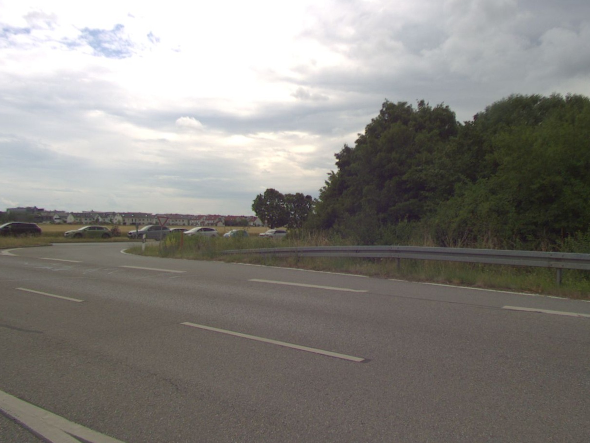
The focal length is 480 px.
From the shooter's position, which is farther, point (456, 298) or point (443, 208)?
point (443, 208)

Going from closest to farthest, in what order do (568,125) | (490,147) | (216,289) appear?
(216,289)
(568,125)
(490,147)

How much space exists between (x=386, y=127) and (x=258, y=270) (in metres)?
18.7

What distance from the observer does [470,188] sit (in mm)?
17648

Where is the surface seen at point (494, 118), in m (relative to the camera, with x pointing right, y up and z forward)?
(11.29, 5.68, 27.22)

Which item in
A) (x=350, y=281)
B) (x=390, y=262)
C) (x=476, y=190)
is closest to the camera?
(x=350, y=281)

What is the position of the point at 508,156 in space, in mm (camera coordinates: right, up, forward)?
(7102, 2096, 15993)

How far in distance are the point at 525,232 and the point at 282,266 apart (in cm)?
768

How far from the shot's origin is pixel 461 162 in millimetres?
19040

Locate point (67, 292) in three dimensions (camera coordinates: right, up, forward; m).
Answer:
(-4.76, -1.45, 10.15)

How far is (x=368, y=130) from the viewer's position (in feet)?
98.6

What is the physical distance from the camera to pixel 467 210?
16331mm

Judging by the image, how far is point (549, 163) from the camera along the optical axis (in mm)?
14300

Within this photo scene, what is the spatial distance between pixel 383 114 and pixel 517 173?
1776 cm

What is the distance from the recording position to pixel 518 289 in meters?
9.74

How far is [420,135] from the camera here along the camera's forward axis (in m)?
25.7

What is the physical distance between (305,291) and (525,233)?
8.88 m

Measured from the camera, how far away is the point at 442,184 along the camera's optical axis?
19121 mm

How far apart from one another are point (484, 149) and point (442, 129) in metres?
9.57

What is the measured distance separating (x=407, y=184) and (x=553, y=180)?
10827mm

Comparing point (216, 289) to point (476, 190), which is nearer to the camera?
point (216, 289)

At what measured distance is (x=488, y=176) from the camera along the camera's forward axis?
61.4ft

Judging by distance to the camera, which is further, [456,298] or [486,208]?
[486,208]
